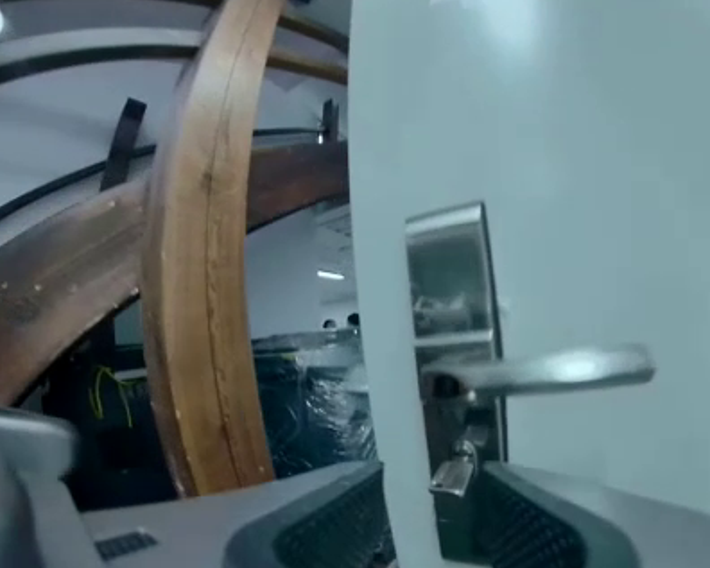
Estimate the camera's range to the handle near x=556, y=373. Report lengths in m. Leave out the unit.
0.097
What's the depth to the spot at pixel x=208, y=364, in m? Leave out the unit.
0.415
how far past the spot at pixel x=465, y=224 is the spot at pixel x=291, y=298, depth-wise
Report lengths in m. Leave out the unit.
2.499
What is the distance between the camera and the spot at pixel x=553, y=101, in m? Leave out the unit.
0.159
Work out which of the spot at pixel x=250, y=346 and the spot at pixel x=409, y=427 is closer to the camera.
spot at pixel x=409, y=427
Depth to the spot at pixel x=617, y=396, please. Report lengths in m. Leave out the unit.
0.114
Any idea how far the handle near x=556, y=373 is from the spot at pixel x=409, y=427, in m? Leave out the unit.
0.143
